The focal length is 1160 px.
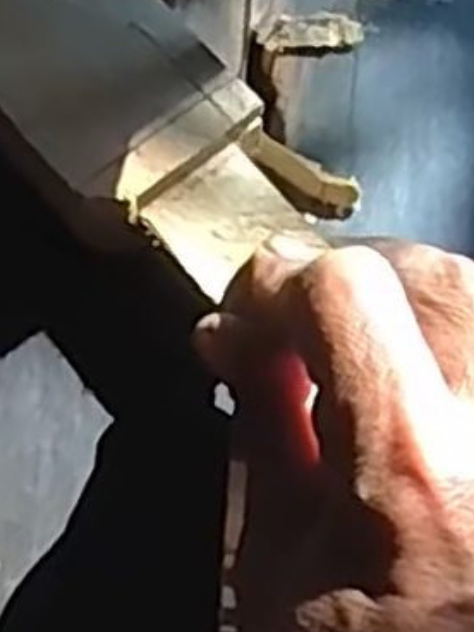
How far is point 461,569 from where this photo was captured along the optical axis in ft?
0.66

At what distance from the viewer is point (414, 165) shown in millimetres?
310

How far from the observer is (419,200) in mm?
306

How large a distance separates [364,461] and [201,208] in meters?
0.09

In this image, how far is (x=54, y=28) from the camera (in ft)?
0.93

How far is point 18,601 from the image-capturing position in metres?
0.27

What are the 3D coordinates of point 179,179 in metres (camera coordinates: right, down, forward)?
(-0.014, -0.033, 0.274)

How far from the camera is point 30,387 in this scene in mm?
286

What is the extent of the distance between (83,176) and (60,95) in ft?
0.08

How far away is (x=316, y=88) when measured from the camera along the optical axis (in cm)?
31.8

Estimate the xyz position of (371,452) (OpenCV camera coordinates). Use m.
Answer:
(0.023, 0.023, 0.207)

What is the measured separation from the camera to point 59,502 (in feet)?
0.91

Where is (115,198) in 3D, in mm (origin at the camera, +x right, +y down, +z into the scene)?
(-28, -27, 269)

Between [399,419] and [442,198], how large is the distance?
11.4 cm

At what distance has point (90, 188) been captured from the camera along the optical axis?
26.8 cm

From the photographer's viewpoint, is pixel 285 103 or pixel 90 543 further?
pixel 285 103

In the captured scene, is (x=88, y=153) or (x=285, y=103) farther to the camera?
(x=285, y=103)

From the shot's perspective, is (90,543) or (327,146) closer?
(90,543)

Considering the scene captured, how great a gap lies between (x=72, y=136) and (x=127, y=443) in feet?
0.24

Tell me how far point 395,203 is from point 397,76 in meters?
0.04
